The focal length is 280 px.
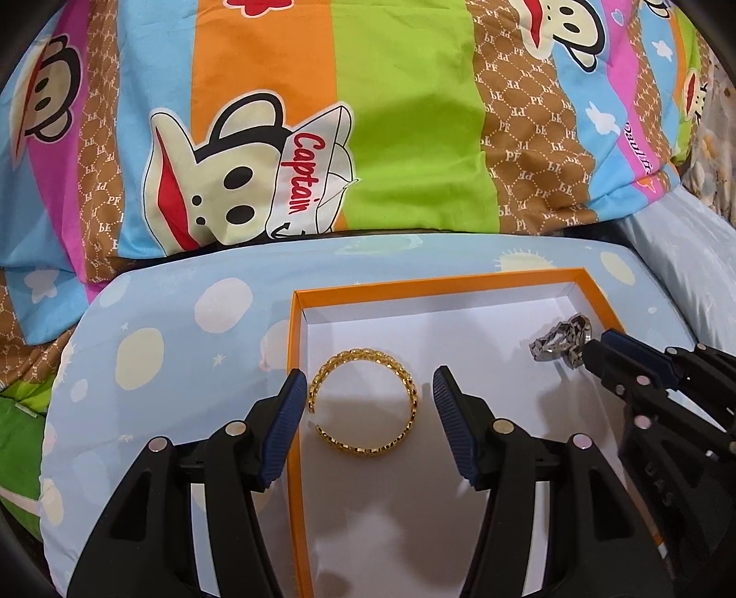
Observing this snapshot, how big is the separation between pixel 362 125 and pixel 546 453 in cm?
25.9

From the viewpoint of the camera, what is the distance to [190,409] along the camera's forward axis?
135 millimetres

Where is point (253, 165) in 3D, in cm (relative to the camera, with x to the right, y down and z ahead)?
(-10.1, -11.8, 21.6)

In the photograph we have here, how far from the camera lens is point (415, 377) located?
151 mm

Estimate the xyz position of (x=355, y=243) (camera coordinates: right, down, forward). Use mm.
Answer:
(-10, -45, 229)

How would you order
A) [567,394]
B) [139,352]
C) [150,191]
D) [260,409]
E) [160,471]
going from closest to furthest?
[160,471]
[260,409]
[567,394]
[139,352]
[150,191]

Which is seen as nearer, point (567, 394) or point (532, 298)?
point (567, 394)

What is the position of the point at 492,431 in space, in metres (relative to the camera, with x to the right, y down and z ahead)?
(0.035, 0.037, 0.068)

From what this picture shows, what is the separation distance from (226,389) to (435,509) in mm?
131

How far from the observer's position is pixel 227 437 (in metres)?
0.069

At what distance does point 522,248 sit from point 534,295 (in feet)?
0.221

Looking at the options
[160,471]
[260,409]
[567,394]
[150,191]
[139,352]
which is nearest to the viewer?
[160,471]

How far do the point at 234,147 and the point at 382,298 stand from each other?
184mm

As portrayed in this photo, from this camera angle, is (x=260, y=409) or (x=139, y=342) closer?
(x=260, y=409)

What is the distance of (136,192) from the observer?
0.199 meters

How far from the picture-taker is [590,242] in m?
0.248

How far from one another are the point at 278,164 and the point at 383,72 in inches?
5.13

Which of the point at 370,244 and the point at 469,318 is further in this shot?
the point at 370,244

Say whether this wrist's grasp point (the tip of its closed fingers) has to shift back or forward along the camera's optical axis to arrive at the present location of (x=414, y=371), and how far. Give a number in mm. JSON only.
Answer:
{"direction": "forward", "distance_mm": 23}

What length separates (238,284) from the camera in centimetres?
19.8

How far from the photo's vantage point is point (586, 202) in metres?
0.242

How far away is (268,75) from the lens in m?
0.180

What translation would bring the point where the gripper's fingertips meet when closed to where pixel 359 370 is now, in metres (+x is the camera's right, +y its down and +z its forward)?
(-0.004, 0.005, 0.024)

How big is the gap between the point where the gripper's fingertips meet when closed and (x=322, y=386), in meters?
0.032

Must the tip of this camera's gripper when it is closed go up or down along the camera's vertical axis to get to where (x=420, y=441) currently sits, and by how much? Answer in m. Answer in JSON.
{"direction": "down", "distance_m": 0.037}

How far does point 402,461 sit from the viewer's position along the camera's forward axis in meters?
0.122

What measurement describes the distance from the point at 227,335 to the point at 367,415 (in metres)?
0.104
